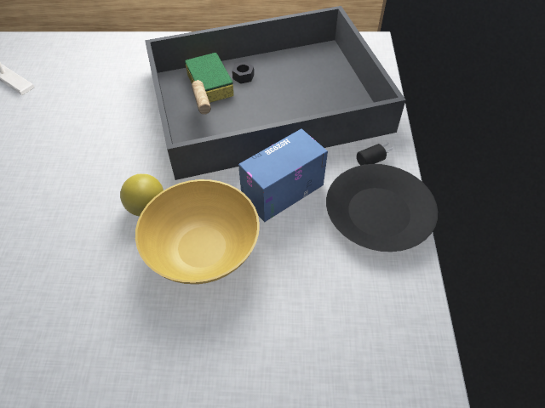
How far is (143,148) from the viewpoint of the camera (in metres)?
0.836

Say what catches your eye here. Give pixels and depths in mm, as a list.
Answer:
- ball (139, 192): 697 mm
- box (283, 173): 690 mm
- plate (381, 207): 751 mm
- plug (373, 154): 791 mm

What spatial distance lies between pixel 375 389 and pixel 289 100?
53.9cm

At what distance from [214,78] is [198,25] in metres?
0.423

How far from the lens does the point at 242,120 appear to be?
2.866 ft

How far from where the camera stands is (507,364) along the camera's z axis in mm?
1551

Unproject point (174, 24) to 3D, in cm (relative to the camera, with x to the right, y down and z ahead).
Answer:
(-25.5, -47.1, 123.4)

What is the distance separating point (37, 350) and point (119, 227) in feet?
0.685

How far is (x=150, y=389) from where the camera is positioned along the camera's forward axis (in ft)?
1.926

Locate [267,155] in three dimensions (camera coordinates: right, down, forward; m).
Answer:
(-0.007, -0.074, 0.713)

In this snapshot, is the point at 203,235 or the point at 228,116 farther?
the point at 228,116

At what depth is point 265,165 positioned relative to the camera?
0.700 metres

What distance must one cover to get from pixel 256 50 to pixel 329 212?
439 mm

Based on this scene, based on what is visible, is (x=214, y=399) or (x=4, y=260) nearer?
(x=214, y=399)

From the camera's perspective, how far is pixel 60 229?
2.403 feet

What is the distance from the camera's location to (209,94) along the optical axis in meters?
0.886

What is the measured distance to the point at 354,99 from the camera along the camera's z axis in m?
0.905

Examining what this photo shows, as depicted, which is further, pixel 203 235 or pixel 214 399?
pixel 203 235
